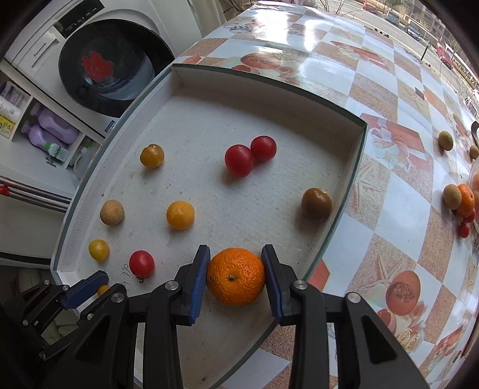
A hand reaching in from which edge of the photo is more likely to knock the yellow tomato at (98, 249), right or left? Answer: Left.
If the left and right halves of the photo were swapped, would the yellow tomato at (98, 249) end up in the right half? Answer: Yes.
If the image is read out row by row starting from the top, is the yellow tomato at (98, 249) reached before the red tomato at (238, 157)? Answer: No.
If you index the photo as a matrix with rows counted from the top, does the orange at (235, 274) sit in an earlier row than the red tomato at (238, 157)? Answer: No.
